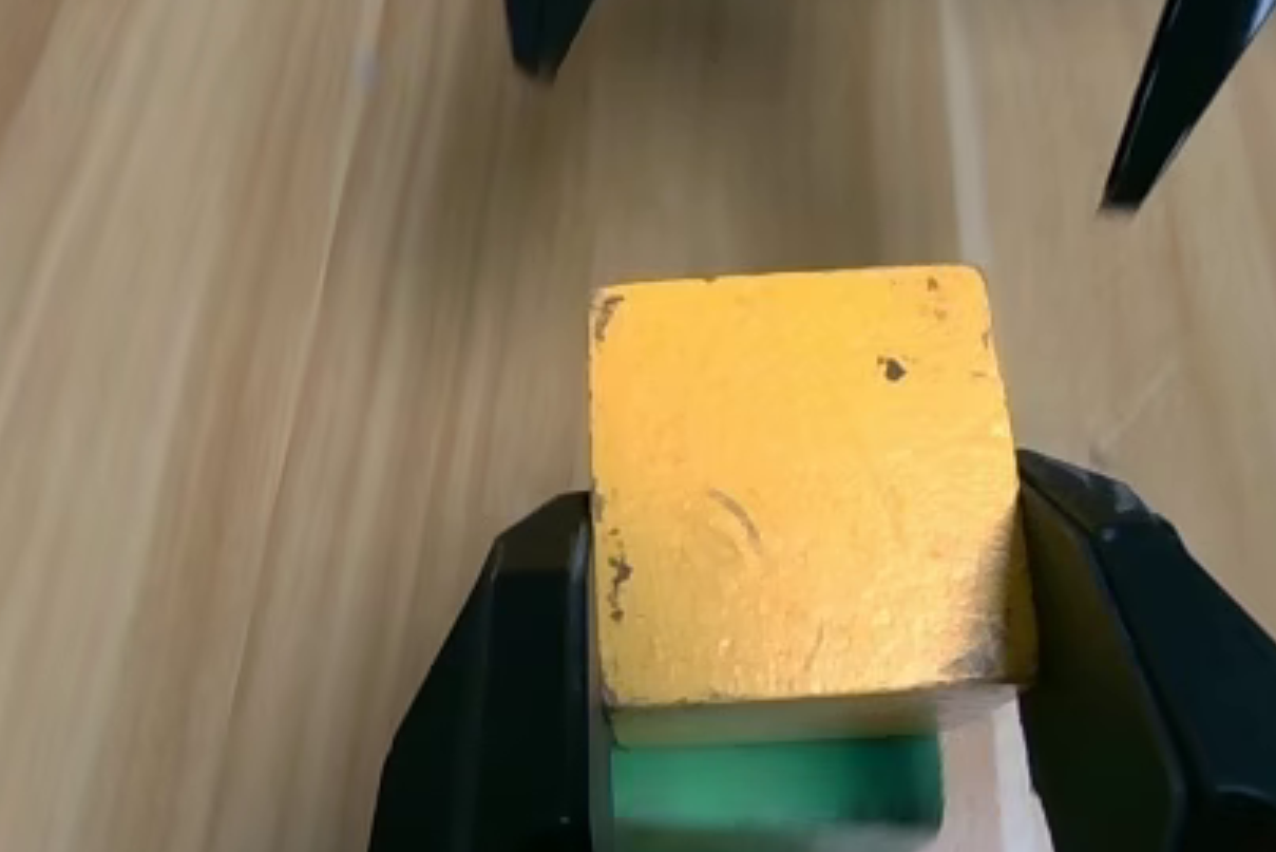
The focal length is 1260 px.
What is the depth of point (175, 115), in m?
0.284
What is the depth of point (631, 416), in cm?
12.1
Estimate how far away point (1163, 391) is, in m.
0.259
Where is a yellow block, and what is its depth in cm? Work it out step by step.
Location: (805, 486)
Opposite edges: (592, 518), (1018, 491)
Apparent size = √((1018 − 592)² + (518 − 491)²) = 427 px
Physical size ≈ 4.0 cm
Depth = focal length × physical size / apparent size = 1260 × 4.0 / 427 = 11.8 cm
